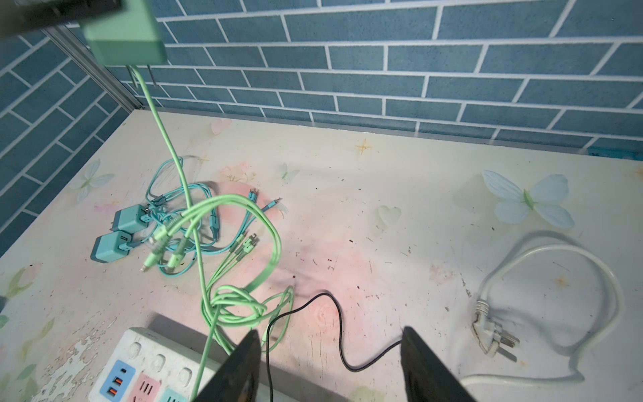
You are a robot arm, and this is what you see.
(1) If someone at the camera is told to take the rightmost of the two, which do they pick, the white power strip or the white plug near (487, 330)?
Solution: the white plug
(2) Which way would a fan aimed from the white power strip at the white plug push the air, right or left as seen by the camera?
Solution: right
